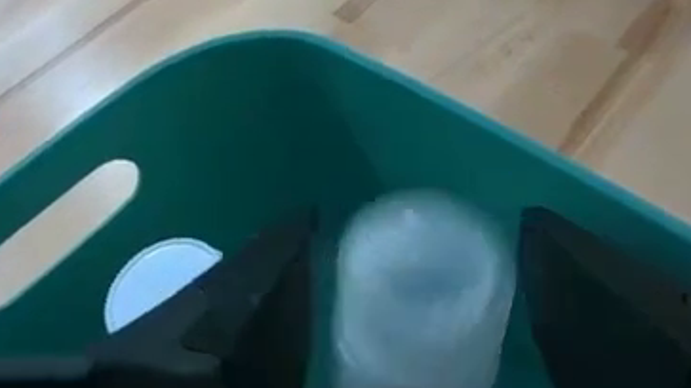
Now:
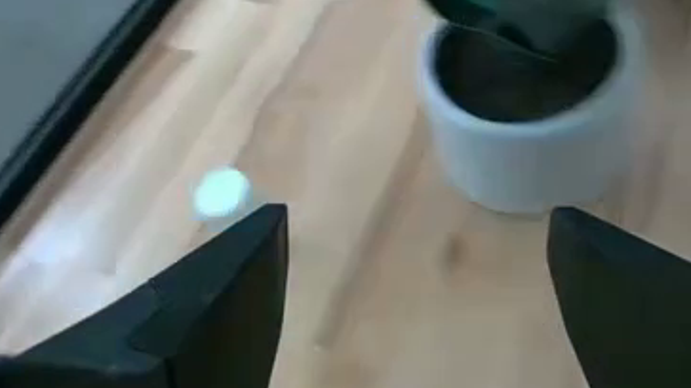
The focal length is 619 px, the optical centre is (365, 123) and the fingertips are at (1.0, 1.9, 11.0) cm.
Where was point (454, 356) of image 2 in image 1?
[477, 46]
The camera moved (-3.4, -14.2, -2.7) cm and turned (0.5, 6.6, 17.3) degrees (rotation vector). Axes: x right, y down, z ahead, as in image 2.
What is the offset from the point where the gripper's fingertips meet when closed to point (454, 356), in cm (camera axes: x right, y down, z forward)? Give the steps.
Same point in image 1: (477, 46)
Lens distortion: small
Without the rotation = (477, 46) rotated by (-0.5, -6.6, -17.3) degrees = (379, 33)
Disparity in y = 33 − 356 = -323 px
Pixels from centre = 33 − 123 = -90 px
Depth = (focal length × move down − pixels from centre × move ahead) ÷ disparity = (619 × (-14.2) − (-90) × (-2.7)) ÷ (-323) = (-8789.8 − 243) ÷ (-323) = -9032.8 ÷ (-323) = 28.0 cm
Right of the camera = (x − centre x) × depth ÷ focal length = (454 − 365) × 28.0 ÷ 619 = 4.0 cm
Down from the camera = (y − centre y) × depth ÷ focal length = (356 − 123) × 28.0 ÷ 619 = 10.5 cm
Offset = (right, down, depth) − fingertips = (4.0, 10.5, 28.0) − (1.0, 1.9, 11.0) = (3.0, 8.6, 17.0) cm
Between the fingers? no
